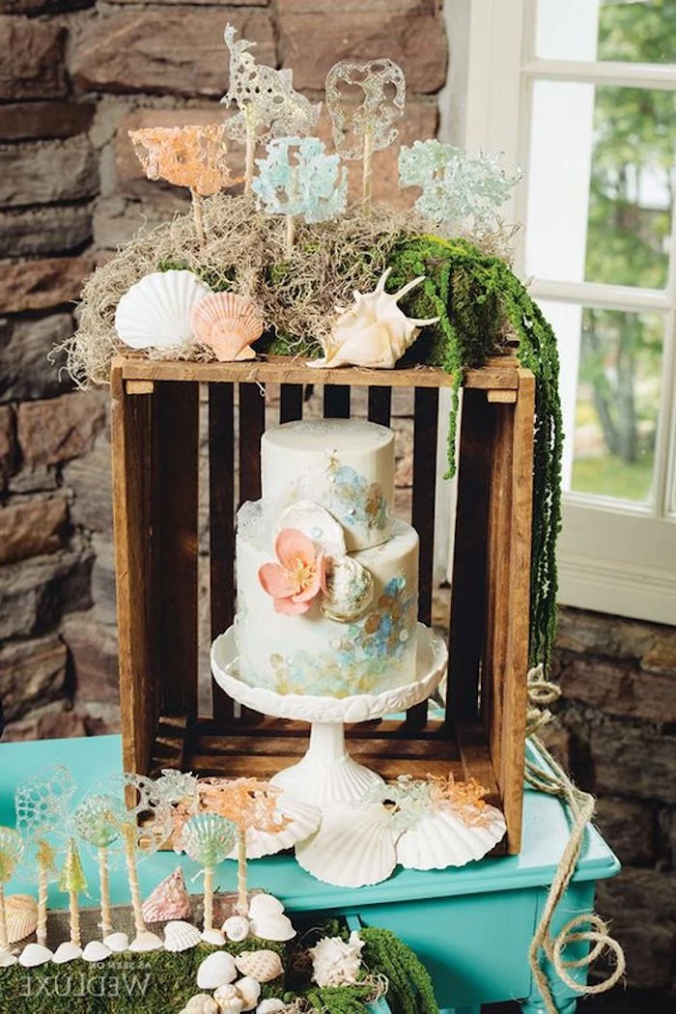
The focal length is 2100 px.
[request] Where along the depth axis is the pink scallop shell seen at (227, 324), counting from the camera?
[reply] around 1.98 meters
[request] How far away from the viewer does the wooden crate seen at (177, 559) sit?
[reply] around 2.33 meters
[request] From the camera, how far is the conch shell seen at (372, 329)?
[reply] around 1.98 meters
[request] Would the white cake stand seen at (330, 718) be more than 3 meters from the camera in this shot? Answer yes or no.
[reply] no
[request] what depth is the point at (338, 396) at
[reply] around 2.29 meters
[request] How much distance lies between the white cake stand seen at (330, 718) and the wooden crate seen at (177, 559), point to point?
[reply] around 0.34 meters
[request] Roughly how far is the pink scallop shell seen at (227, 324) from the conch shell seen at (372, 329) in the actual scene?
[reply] around 0.14 meters
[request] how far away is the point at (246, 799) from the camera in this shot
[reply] around 2.06 meters
